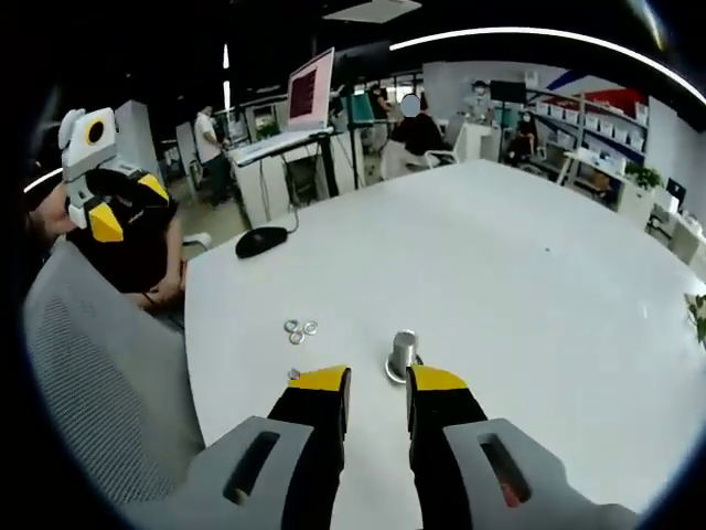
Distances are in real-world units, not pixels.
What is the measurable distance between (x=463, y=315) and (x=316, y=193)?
2323 mm

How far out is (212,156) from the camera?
8.082 ft

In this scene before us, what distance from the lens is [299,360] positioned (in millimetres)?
232

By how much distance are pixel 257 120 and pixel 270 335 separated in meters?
5.063

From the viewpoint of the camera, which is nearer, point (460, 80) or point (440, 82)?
point (460, 80)

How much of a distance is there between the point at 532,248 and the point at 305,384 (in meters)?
0.433

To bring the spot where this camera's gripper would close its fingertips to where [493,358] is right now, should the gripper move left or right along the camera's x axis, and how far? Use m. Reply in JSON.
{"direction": "right", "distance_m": 0.120}

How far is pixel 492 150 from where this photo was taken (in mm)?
3197

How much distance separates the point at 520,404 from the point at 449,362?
92mm

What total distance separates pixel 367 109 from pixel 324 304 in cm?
173.0

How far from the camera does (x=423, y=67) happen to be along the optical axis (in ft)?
13.608

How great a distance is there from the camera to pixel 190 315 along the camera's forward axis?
289mm

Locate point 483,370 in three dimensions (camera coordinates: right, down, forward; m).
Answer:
(0.116, 0.110, 0.203)

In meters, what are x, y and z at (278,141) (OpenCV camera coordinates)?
(-0.248, -0.324, 0.525)

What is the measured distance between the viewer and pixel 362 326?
26.7 cm

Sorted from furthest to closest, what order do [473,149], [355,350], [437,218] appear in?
1. [473,149]
2. [437,218]
3. [355,350]

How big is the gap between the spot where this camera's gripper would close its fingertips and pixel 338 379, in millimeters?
42

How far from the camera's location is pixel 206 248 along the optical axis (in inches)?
31.48

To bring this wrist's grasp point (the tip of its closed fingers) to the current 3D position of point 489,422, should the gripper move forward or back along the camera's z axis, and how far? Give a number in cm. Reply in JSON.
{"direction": "back", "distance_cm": 7.5}

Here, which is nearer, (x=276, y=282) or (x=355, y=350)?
(x=355, y=350)

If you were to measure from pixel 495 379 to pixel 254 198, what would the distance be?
205.7 cm

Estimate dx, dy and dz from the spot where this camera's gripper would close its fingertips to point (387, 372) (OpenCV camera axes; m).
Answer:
(0.004, 0.047, 0.074)

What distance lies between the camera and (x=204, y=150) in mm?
2363

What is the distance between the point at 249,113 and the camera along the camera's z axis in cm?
358.4

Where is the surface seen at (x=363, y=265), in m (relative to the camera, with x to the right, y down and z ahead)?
(-0.012, 0.003, 0.360)

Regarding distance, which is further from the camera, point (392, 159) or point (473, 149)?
point (473, 149)

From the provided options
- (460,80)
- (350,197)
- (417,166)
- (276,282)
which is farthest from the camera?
(460,80)
